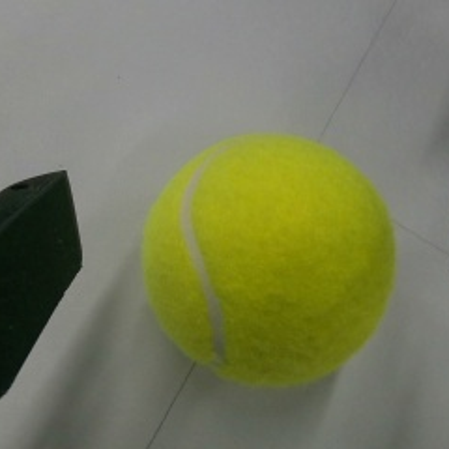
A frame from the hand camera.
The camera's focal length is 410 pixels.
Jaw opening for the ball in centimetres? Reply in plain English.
The real width of the ball is roughly 5.9 cm.

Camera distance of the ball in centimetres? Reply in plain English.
Along the camera's viewing axis, the ball is 8.1 cm out.

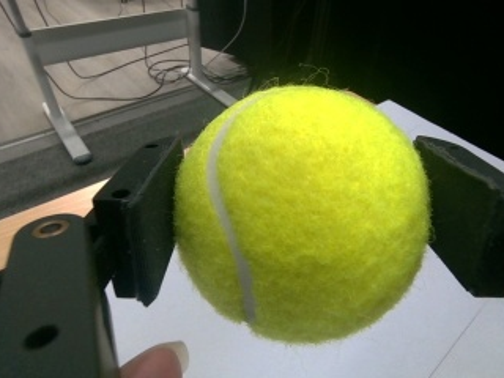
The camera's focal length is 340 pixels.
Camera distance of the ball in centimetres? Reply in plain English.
Along the camera's viewing axis, the ball is 7.7 cm out.

